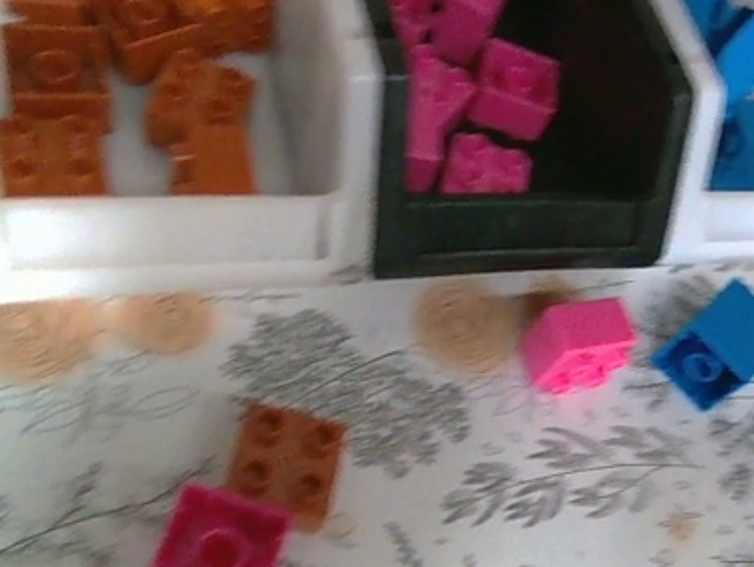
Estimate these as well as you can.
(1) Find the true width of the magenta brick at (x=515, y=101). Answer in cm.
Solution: 3.5 cm
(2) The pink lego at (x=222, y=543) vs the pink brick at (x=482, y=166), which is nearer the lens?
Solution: the pink lego
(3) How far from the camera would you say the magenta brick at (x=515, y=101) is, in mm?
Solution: 326 mm
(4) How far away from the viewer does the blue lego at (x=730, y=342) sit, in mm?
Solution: 301 mm
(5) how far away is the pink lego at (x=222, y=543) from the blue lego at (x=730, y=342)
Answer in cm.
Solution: 19.7 cm
